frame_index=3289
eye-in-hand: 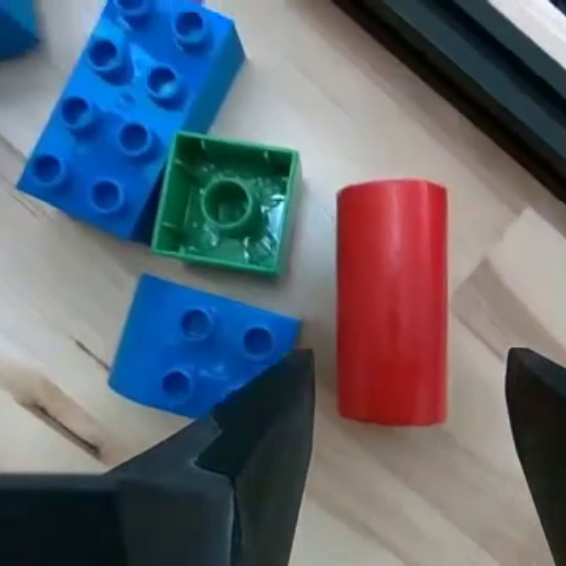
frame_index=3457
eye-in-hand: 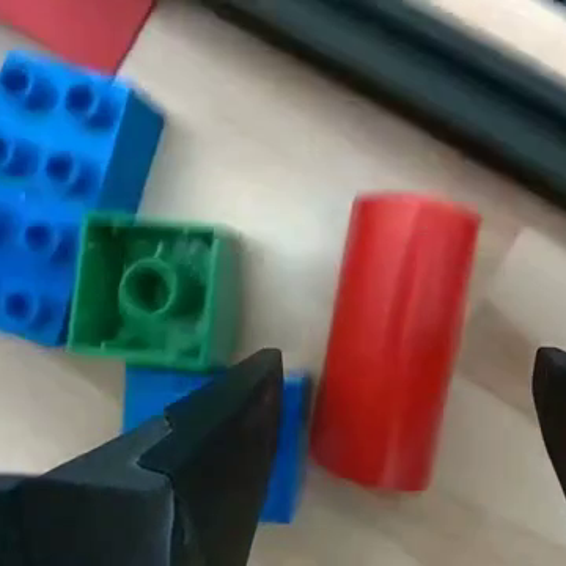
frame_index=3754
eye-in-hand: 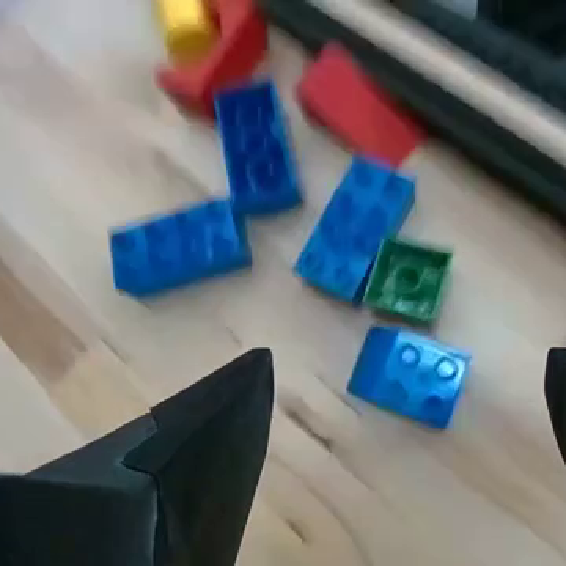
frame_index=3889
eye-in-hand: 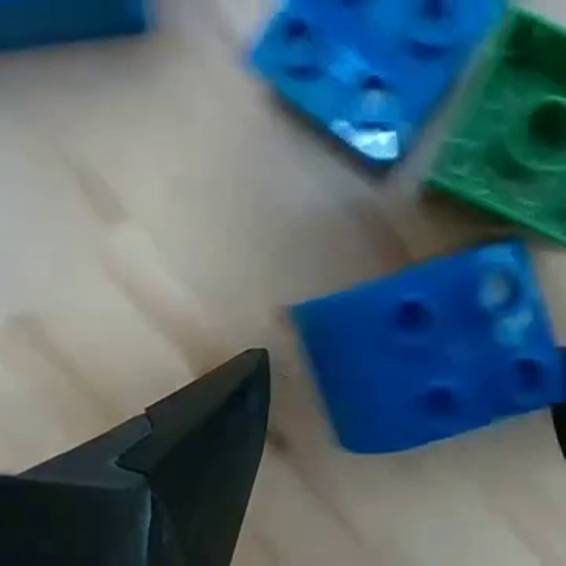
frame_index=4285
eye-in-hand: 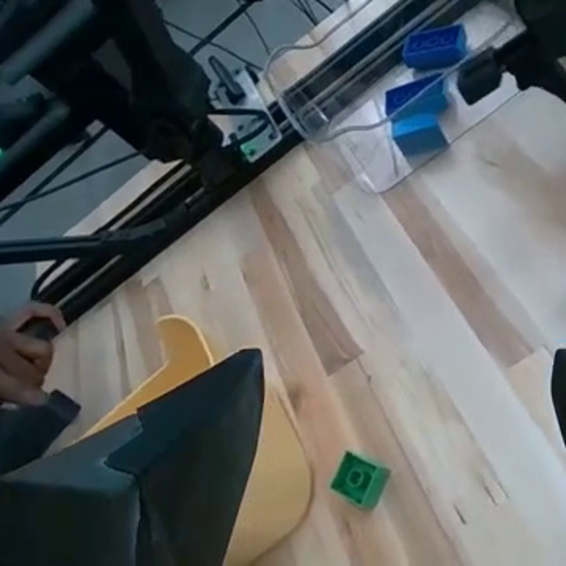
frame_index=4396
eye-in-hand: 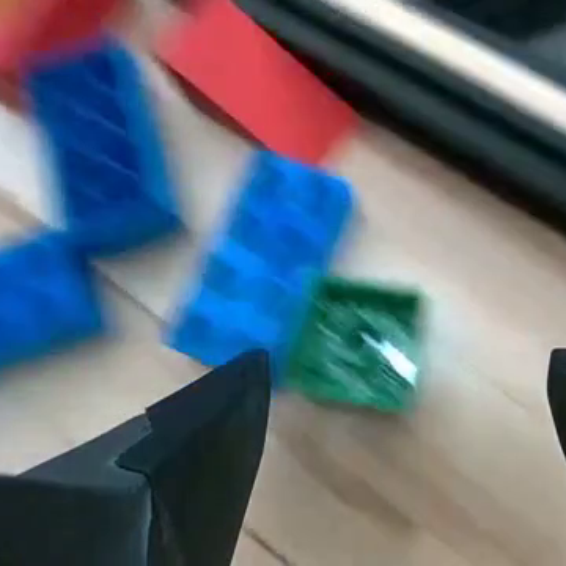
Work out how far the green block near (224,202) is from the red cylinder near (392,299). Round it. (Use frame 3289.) 0.05 metres
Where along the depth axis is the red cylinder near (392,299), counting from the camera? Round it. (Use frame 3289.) Somewhere near 0.12 metres.
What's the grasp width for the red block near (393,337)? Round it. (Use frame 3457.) 0.03 metres
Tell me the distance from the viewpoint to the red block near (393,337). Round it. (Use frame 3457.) Approximately 0.11 metres.
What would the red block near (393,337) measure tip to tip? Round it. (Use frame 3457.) I'd say 0.06 metres.
